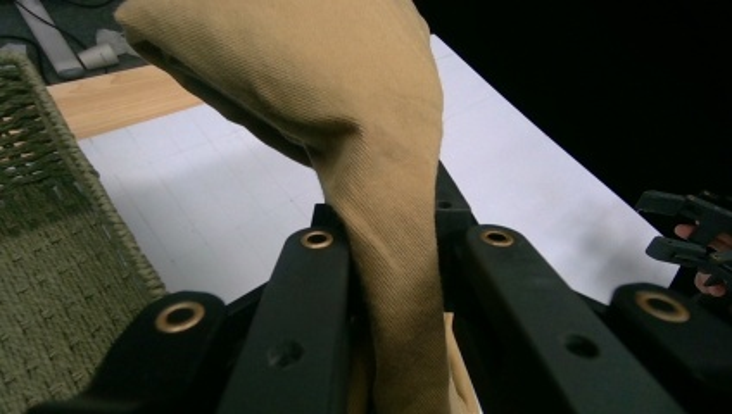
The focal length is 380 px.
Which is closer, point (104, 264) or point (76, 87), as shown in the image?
point (104, 264)

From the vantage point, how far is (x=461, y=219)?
0.094 m

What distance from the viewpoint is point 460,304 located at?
0.086 metres

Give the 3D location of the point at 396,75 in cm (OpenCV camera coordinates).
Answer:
(0.8, -3.4, 9.6)

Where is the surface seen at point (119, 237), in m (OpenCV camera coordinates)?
(-0.125, 0.016, 0.189)

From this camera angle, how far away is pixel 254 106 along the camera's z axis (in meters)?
0.089

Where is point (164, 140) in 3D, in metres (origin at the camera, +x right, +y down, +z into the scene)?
(-0.197, -0.065, 0.367)

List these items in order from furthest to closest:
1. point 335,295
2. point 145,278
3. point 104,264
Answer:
point 104,264 → point 145,278 → point 335,295

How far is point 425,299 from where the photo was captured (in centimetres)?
8.4

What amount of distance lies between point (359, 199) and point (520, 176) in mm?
469

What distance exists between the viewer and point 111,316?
0.266m

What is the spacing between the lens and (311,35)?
89 millimetres

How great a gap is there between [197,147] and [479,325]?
36.3 centimetres

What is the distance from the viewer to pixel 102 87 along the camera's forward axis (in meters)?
0.402

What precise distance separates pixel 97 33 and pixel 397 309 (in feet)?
5.479

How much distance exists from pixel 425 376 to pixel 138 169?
0.344 metres

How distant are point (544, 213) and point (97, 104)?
52.6 cm

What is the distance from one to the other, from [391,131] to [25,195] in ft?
1.116

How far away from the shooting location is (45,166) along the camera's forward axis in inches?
11.45

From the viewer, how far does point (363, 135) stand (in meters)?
0.085

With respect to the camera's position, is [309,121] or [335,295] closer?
[335,295]

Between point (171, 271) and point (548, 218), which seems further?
point (548, 218)

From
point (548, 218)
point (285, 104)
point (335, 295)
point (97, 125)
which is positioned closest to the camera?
point (335, 295)
